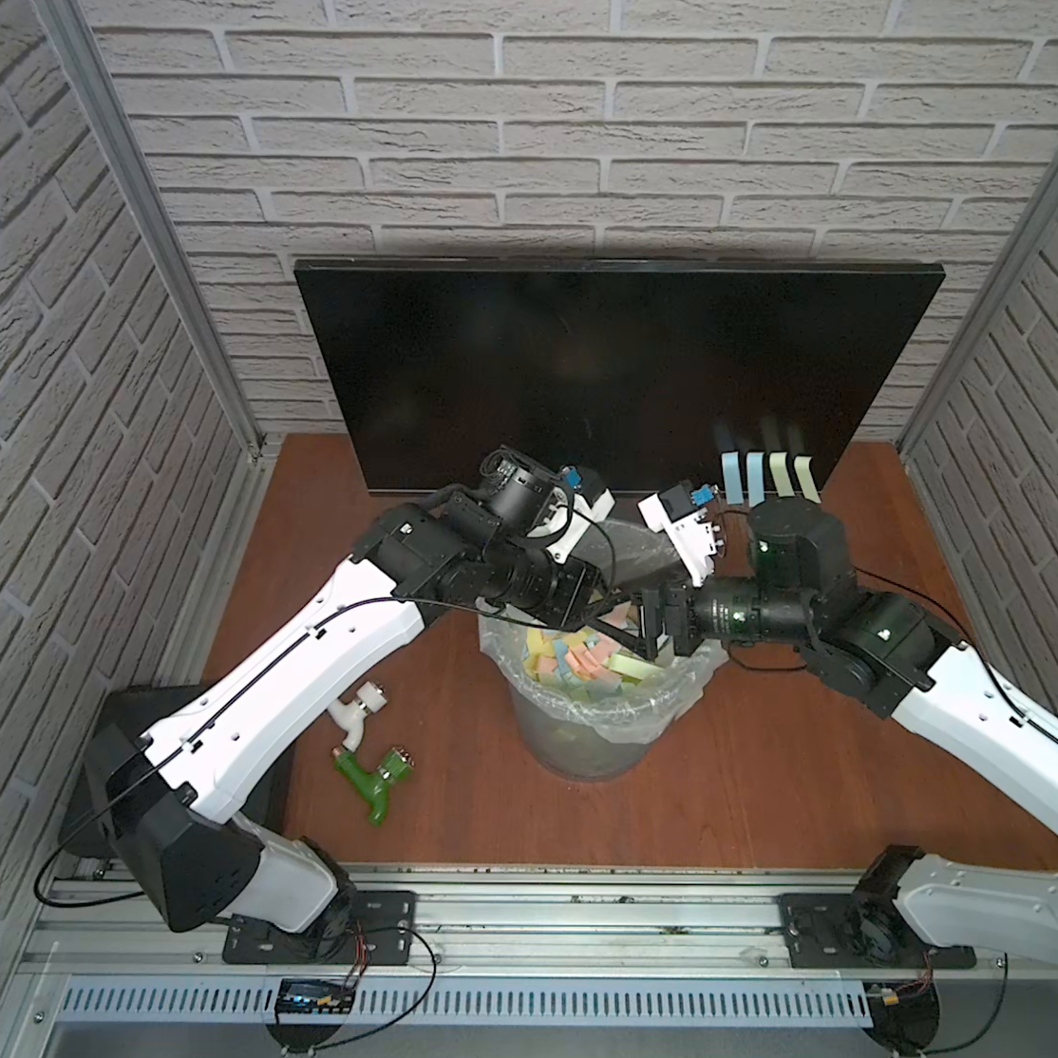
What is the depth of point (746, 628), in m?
0.578
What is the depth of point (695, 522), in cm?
60.8
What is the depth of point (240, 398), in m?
1.175
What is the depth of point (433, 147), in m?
0.874
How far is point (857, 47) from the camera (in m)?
0.787
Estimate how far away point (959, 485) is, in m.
1.117
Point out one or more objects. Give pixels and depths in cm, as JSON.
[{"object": "left controller board", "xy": [293, 995], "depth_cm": 73.4}]
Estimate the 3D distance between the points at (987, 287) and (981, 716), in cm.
80.1
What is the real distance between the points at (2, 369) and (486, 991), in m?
0.803
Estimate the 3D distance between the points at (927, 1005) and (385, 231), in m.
1.122
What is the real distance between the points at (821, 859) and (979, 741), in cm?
43.4
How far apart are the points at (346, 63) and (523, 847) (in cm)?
94.1
